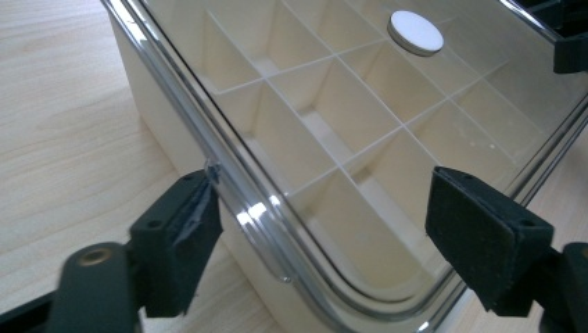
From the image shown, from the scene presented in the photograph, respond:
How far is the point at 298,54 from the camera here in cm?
21.6

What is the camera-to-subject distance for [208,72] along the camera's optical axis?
20.6 centimetres

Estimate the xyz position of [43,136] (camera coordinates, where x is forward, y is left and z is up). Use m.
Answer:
(0.160, 0.135, 0.016)

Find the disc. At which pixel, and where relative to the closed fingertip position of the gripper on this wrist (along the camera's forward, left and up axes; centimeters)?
(415, 33), offset (6.5, -6.2, 8.6)

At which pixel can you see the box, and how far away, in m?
[333,104], 0.211 m

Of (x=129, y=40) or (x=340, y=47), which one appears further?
(x=340, y=47)

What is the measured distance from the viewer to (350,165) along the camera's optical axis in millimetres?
164

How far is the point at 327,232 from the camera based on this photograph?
0.17 metres

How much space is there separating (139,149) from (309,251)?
133 millimetres

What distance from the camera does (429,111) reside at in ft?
0.64

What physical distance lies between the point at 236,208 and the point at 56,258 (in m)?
0.11

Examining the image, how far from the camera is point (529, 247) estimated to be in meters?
0.06

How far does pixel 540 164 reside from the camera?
140mm

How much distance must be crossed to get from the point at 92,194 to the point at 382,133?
0.17 m

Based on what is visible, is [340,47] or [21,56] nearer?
[21,56]

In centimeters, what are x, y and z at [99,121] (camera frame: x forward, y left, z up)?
(17.4, 11.4, 2.6)

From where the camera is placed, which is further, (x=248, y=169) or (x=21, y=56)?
(x=21, y=56)

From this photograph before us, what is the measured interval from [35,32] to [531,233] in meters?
0.27

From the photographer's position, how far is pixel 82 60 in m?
0.19
